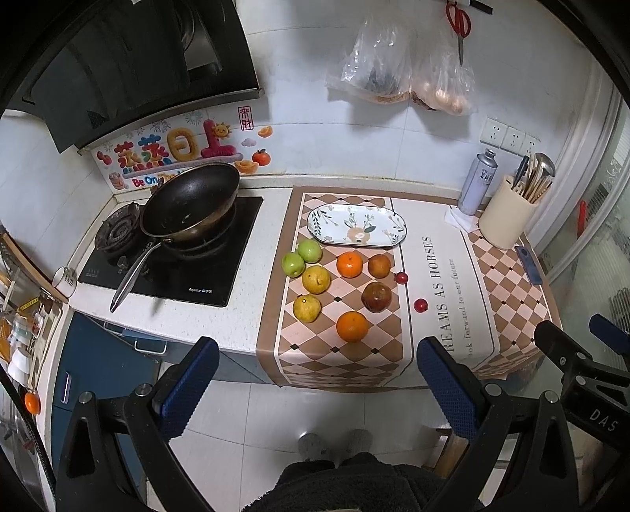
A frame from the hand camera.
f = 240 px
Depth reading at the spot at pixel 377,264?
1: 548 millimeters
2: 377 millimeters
1
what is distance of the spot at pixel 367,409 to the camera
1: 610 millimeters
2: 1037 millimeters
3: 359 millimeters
2
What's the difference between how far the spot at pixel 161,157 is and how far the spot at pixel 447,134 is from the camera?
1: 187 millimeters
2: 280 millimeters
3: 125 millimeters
3
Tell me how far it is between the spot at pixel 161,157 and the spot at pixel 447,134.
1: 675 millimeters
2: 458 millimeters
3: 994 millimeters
3
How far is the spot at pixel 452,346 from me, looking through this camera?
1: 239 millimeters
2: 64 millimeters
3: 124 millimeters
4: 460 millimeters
4
